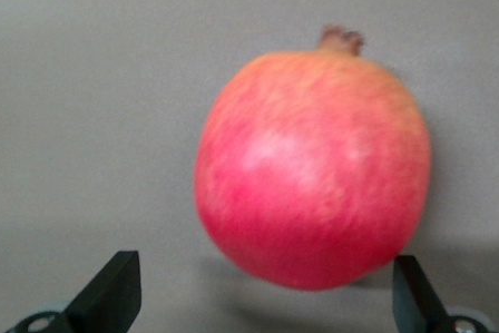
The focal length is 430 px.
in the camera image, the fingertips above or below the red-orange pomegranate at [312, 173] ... Below.
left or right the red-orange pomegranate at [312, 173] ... Right.
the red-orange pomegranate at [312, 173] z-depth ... 11.9 centimetres.
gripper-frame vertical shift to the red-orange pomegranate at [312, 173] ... Up: 4.6 centimetres.
